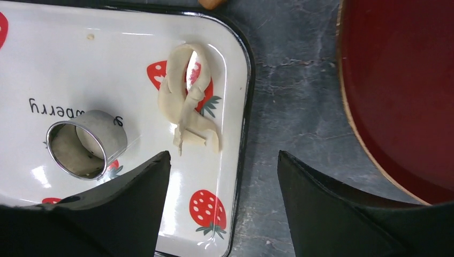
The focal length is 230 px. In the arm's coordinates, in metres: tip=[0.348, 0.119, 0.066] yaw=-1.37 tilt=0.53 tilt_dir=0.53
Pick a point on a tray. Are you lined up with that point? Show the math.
Tray: at (84, 54)
Going straight down, the gripper lands at: (236, 126)
Error right in the image: about -0.138 m
Error up in the image: about 0.058 m
Image right, in the arm's axes = (cos(yaw), sin(yaw)) = (cos(-1.37), sin(-1.37)) = (0.199, -0.980)
Image up, in the arm's axes = (-sin(yaw), cos(yaw)) = (0.980, 0.199)
Move = error right * image right + error up * image up = -0.138 * (0.199, -0.980) + 0.058 * (0.980, 0.199) = (0.029, 0.147) m
Goal = tip + move = (0.348, 0.119) + (0.029, 0.147) = (0.377, 0.266) m
Distance to move = sqrt(0.029^2 + 0.147^2) = 0.150 m
Lined up (within 0.02 m)? 0.150 >= 0.02, so no
